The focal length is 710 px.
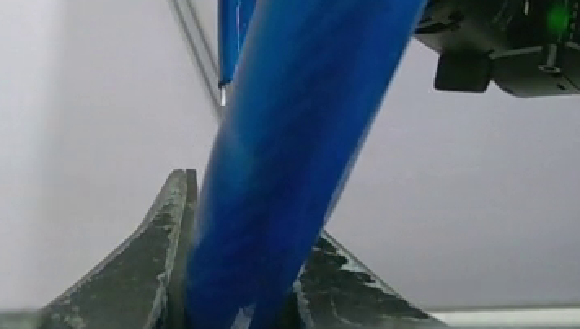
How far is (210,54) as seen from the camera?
113.6cm

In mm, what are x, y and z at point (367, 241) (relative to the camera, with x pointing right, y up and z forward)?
(117, -117, 1116)

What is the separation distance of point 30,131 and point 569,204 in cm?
69.4

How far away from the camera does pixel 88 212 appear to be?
93.6 cm

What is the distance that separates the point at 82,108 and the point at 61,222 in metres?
0.160

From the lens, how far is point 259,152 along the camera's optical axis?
7.7cm

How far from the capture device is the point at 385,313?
0.257 feet

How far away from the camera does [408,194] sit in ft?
3.423

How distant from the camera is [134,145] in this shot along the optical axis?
1014mm

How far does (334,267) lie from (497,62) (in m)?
0.295

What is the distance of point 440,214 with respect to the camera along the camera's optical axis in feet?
3.374

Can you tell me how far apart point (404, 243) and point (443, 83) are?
734 millimetres

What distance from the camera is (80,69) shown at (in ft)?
3.152

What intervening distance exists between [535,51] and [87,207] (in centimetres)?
71.5

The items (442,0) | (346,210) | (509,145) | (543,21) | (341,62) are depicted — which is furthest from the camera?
(346,210)

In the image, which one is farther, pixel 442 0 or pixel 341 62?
pixel 442 0

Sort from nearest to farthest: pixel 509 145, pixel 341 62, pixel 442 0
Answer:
pixel 341 62 < pixel 442 0 < pixel 509 145

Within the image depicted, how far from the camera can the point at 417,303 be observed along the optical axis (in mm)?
1110

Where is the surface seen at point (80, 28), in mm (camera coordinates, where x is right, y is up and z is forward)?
(-298, 193, 971)

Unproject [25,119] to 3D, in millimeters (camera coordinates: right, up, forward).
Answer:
(-341, 58, 882)

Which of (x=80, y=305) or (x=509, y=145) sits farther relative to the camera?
(x=509, y=145)

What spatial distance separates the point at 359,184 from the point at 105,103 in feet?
1.299

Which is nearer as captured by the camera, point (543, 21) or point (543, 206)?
point (543, 21)
